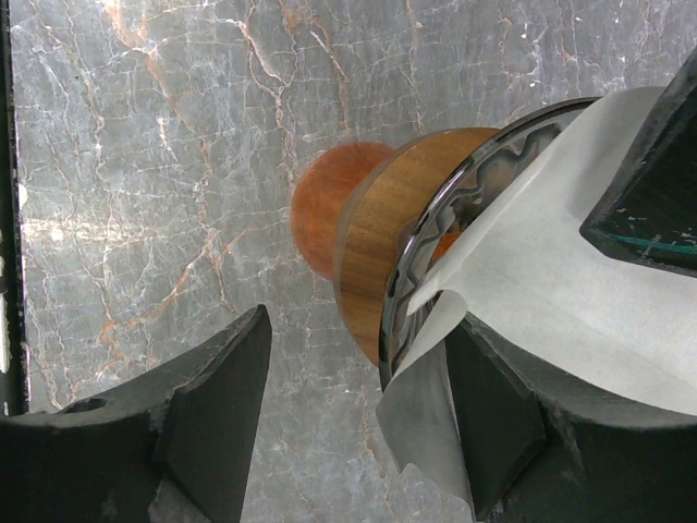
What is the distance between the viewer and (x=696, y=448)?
0.04 m

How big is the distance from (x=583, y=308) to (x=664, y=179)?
5.6cm

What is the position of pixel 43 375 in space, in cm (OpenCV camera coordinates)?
(-17.6, 6.6, 27.4)

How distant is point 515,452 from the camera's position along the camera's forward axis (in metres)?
0.08

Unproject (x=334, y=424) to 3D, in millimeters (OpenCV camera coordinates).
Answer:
(-9, 116, 335)

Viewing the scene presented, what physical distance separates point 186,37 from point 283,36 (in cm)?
5.2

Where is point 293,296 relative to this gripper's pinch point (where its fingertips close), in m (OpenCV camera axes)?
(-0.038, 0.006, 0.154)

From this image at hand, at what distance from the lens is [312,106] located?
278mm

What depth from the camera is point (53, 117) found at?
245 millimetres

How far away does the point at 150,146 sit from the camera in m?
0.26

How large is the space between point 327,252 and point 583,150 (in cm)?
19.0

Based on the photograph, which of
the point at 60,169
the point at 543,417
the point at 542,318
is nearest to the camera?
the point at 543,417

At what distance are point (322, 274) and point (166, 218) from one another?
99 mm

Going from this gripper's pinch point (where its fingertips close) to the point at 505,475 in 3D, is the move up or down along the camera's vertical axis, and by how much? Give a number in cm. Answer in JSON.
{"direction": "down", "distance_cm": 2.2}

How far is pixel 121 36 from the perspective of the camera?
0.24 m

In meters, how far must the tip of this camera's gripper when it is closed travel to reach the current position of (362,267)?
0.02

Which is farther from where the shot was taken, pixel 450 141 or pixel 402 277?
pixel 450 141

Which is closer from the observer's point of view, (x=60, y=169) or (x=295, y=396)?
(x=60, y=169)

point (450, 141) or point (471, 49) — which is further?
point (471, 49)

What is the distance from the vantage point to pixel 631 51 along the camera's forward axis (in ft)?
1.07

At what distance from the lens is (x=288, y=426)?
325 millimetres

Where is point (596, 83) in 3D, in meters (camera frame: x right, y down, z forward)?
(0.175, -0.126, 0.326)

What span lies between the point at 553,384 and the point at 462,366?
39 mm

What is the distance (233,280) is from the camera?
0.954ft

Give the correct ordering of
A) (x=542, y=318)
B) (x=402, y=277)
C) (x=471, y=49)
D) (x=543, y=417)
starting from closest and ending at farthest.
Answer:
(x=543, y=417) < (x=402, y=277) < (x=542, y=318) < (x=471, y=49)

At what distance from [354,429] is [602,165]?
0.27 metres

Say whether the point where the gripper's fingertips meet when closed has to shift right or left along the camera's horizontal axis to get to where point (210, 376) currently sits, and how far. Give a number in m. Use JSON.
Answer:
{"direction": "left", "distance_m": 0.029}
